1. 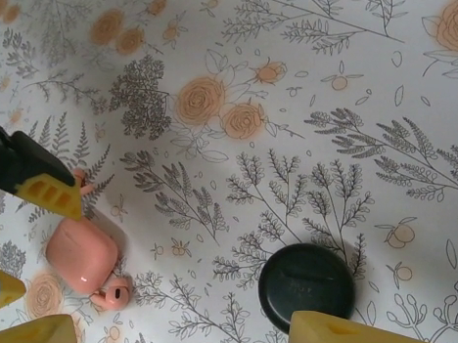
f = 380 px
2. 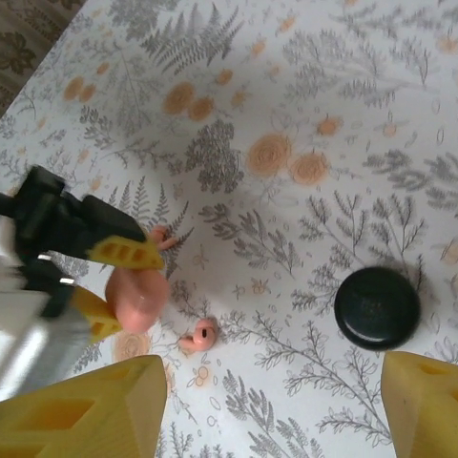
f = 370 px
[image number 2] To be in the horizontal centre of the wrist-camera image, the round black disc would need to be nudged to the left.
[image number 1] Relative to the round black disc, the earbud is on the left in the image.
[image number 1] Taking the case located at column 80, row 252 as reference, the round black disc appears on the right side in the photo.
